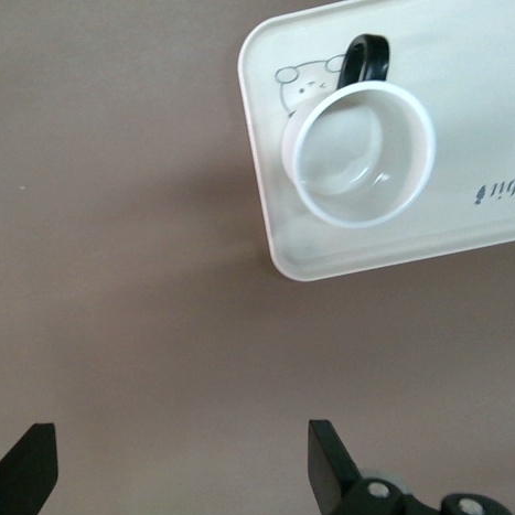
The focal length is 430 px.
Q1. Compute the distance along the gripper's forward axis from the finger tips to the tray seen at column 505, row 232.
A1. Approximately 234 mm

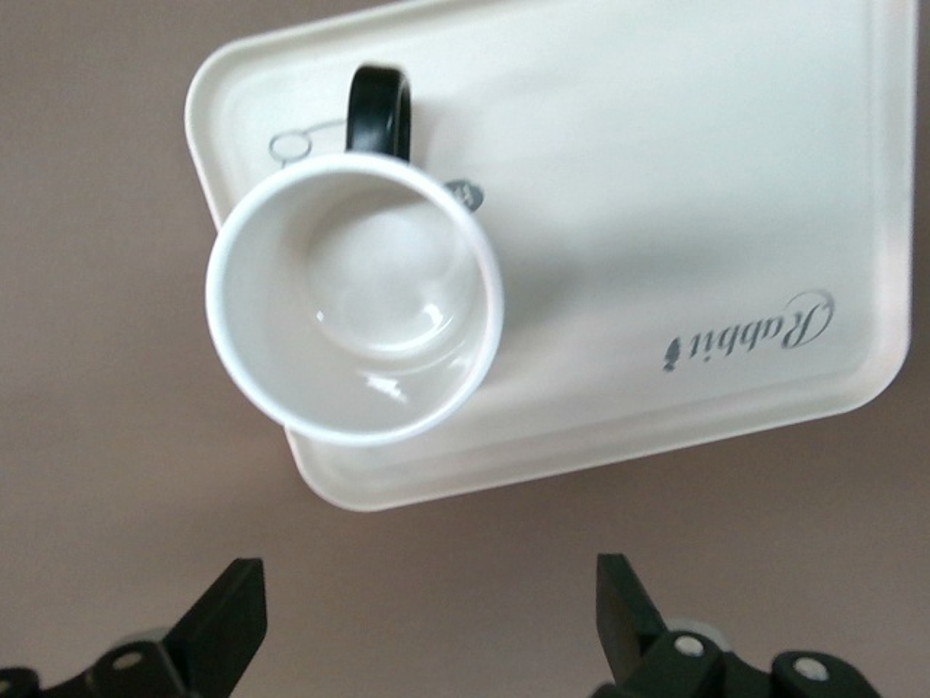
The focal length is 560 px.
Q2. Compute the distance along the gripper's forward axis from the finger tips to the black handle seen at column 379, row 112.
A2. Approximately 27 mm

